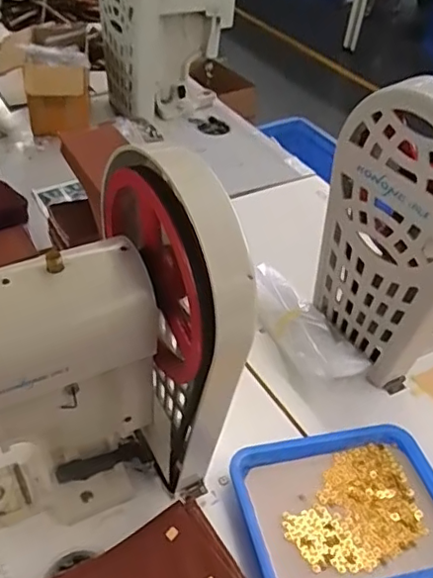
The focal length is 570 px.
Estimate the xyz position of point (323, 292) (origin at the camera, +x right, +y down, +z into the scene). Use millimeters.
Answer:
(184, 7, 999)

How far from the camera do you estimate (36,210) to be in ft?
3.973

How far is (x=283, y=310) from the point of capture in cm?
101.5

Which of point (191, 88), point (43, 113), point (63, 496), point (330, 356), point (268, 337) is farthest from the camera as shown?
point (191, 88)

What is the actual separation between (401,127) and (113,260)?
0.430 m

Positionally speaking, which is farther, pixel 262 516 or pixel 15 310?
pixel 262 516

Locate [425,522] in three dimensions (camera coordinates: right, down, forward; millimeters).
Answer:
(279, 312, 769)

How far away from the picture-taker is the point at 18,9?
1.777 meters

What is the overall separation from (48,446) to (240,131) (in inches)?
42.13

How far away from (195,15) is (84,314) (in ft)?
3.685

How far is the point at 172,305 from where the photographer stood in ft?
2.047

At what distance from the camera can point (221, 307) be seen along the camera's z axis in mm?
599

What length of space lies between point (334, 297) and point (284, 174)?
19.63 inches

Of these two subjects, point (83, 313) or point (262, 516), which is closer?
point (83, 313)

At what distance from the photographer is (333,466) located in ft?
2.703

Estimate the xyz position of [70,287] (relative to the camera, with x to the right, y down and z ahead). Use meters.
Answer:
(-0.152, -0.001, 0.585)

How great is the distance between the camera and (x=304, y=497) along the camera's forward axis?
30.91 inches

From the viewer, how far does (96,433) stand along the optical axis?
2.467 feet

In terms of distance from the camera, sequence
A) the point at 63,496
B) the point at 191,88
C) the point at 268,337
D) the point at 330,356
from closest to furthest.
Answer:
the point at 63,496 < the point at 330,356 < the point at 268,337 < the point at 191,88

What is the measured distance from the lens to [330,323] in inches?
40.25

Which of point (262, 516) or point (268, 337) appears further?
point (268, 337)

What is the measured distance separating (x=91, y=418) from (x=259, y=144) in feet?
3.298

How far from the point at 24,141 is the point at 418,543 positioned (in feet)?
3.972
